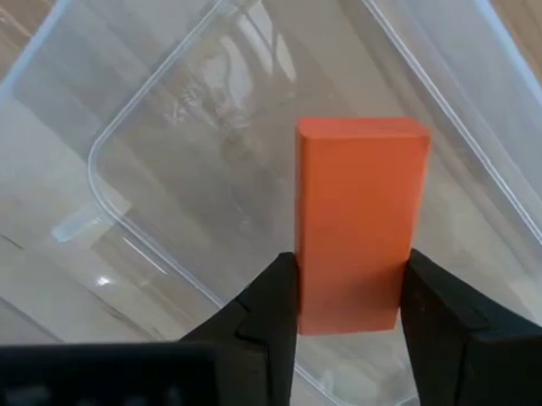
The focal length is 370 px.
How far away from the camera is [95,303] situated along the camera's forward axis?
0.178 meters

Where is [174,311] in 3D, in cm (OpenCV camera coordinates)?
(-4.4, 5.0, 17.4)

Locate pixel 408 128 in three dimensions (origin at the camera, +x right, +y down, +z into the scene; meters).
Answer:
(0.033, -0.018, 0.085)

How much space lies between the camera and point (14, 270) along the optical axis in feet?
0.578

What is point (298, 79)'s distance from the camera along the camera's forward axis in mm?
120

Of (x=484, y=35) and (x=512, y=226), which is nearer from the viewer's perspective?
(x=484, y=35)

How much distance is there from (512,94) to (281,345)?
10.5cm

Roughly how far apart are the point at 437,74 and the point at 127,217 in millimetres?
128

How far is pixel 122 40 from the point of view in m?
0.126

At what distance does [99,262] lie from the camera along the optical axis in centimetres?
16.7

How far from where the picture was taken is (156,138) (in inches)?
5.45

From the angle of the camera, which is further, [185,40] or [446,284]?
[185,40]

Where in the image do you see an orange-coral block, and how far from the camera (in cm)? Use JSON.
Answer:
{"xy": [359, 220], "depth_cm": 8.7}

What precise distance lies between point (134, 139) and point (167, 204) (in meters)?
0.027

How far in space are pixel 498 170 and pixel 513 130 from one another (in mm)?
15

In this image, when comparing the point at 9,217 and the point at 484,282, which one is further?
the point at 9,217

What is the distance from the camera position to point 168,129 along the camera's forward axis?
13.6 centimetres

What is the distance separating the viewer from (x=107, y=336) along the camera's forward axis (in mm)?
187
